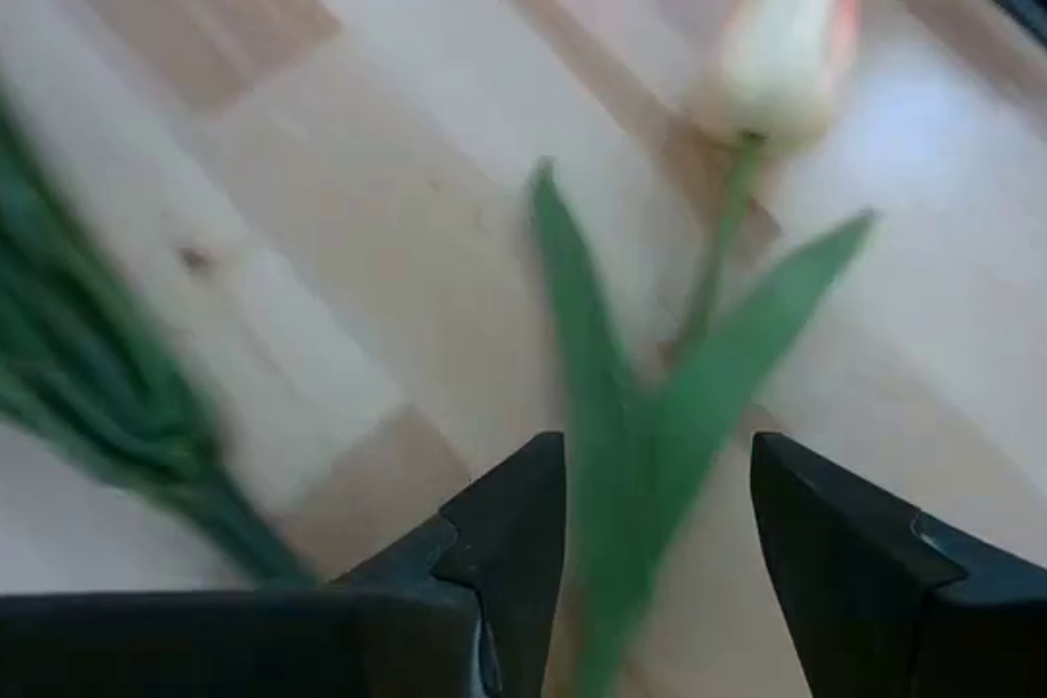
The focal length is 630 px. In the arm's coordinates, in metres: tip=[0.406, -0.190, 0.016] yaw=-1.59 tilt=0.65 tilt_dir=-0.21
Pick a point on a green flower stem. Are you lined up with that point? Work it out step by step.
Green flower stem: pixel (747, 156)
Where the gripper would land, going straight down: (642, 473)
Gap right in the image: about 0.025 m
Gap up in the image: about 0.070 m
Image right, in the arm's axes = (cos(yaw), sin(yaw)) = (cos(-1.59), sin(-1.59)) = (-0.019, -1.000)
Image up, in the arm's axes = (-sin(yaw), cos(yaw)) = (1.000, -0.019)
Move = gap right * image right + gap up * image up = 0.025 * (-0.019, -1.000) + 0.070 * (1.000, -0.019) = (0.070, -0.026) m
Goal = tip + move = (0.406, -0.190) + (0.070, -0.026) = (0.476, -0.216) m
Distance to move = sqrt(0.070^2 + (-0.026)^2) = 0.075 m
Lined up (within 0.02 m)? 0.075 >= 0.02, so no
